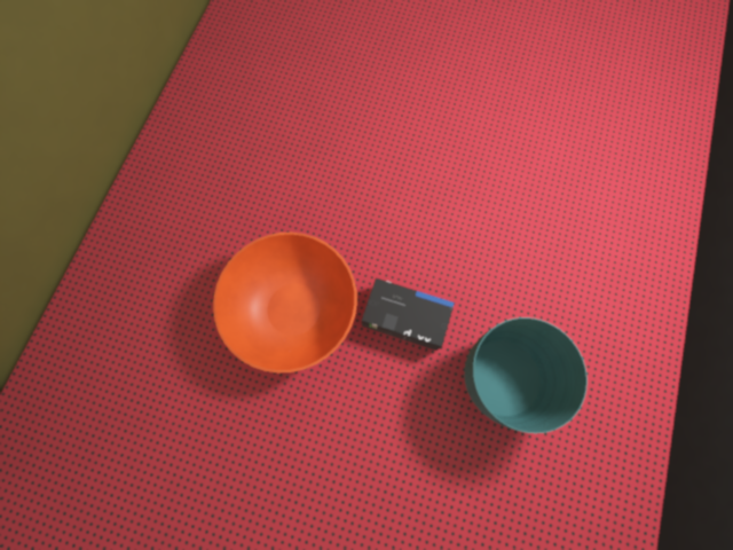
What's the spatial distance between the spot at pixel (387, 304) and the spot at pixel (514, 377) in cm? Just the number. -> 20.4
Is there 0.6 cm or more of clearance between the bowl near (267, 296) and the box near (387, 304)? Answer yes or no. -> yes
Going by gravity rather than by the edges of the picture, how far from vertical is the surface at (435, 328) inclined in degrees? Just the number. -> 90
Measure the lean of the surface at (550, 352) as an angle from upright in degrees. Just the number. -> 8
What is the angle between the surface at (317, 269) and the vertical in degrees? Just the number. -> 44
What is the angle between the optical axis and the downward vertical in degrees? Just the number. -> 16
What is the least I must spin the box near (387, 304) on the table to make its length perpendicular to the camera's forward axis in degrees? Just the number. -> 18
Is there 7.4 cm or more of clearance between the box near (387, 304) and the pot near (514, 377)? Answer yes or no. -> no
